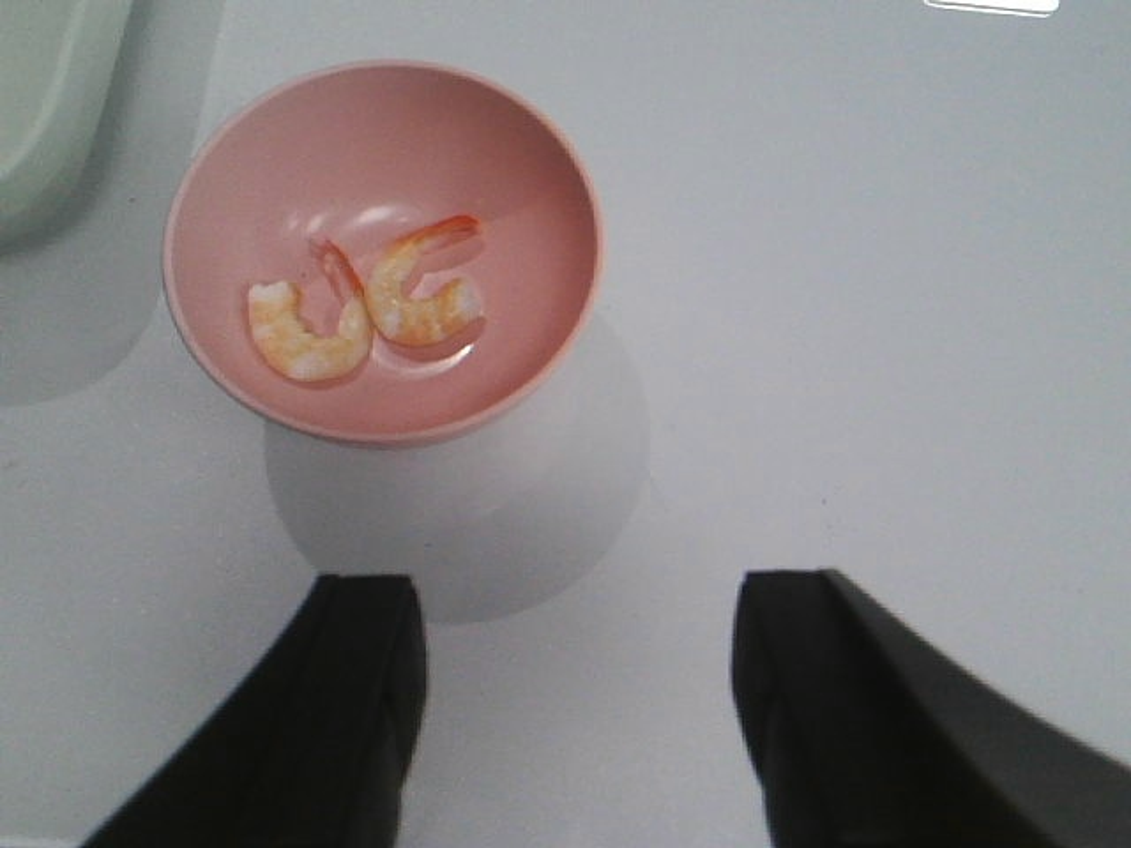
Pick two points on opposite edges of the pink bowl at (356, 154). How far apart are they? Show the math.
True size ≈ 13.2 cm
Edge pixels: (165, 253), (599, 253)
Apparent size = 599 - 165 = 434 px
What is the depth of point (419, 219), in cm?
32.7
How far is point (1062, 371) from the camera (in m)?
0.336
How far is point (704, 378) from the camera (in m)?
0.327
